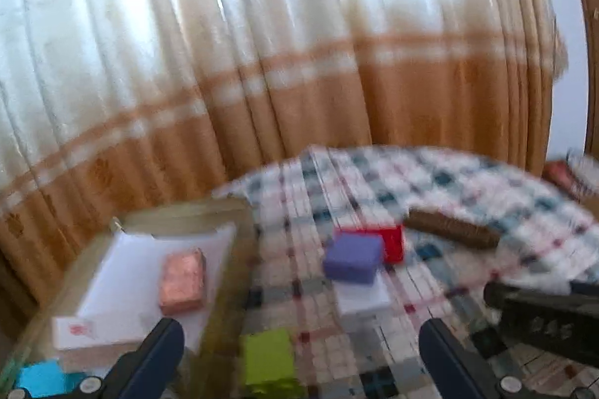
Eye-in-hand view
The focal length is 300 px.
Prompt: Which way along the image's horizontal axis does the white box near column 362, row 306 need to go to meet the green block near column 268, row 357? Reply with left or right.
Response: Left

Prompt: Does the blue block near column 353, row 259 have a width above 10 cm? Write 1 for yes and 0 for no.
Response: 0

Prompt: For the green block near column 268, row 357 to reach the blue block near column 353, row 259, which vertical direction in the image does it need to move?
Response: Up

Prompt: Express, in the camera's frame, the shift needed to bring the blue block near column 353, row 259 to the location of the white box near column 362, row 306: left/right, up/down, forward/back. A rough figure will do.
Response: 0 cm right, 3 cm down, 1 cm back

